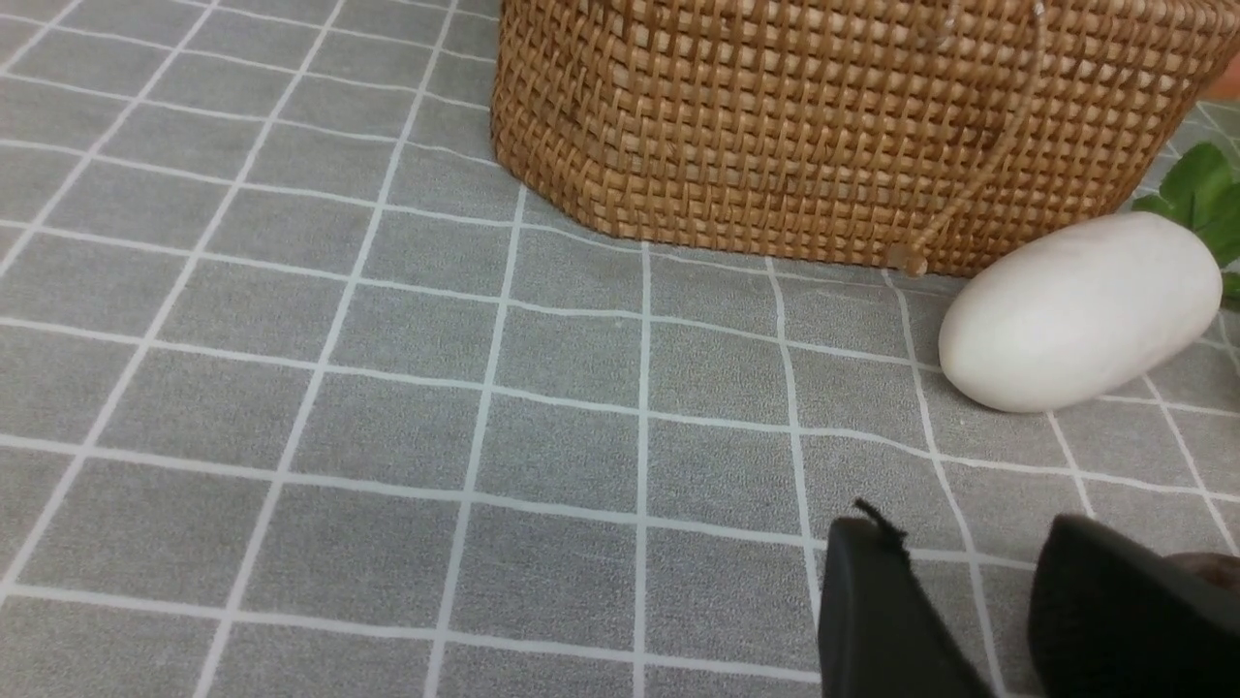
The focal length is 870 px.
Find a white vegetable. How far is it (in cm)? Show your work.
Position in the image: (1096, 301)
Opposite edges: (1044, 236), (1112, 389)
Apparent size = √((1112 - 1044)² + (389 - 236)²) = 167 px
Physical size ≈ 5.6 cm
Depth = focal length × physical size / apparent size = 870 × 5.6 / 167 = 29.2 cm
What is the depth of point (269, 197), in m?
0.305
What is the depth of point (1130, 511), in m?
0.284
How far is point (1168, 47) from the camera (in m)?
0.288
